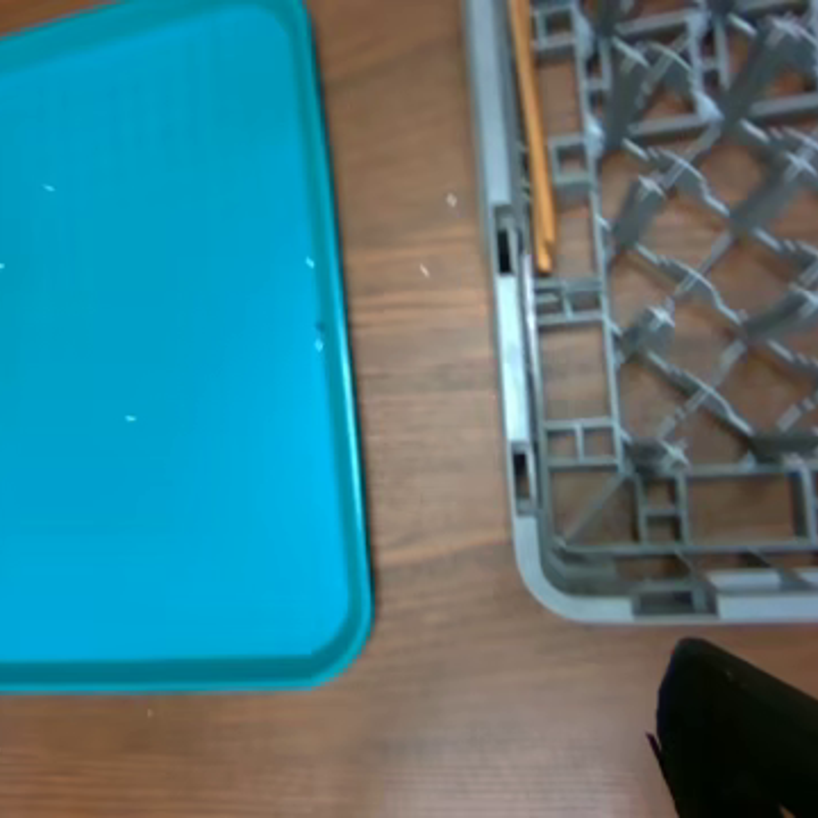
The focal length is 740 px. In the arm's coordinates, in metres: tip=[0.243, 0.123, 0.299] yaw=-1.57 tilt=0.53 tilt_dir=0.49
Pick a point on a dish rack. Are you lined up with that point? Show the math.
Dish rack: at (769, 344)
Where the gripper would land: (459, 492)
Error right in the image ≈ 0.144 m
Error up in the image ≈ 0.075 m
Image right, in the arm's axes = (cos(yaw), sin(yaw)) = (cos(-1.57), sin(-1.57)) = (0.001, -1.000)
Image up, in the arm's axes = (-sin(yaw), cos(yaw)) = (1.000, 0.001)
Move = error right * image right + error up * image up = 0.144 * (0.001, -1.000) + 0.075 * (1.000, 0.001) = (0.075, -0.144) m
Goal = tip + move = (0.243, 0.123) + (0.075, -0.144) = (0.318, -0.021) m
Length of the move = sqrt(0.075^2 + (-0.144)^2) = 0.162 m
Lined up (within 0.02 m)? 0.162 >= 0.02, so no
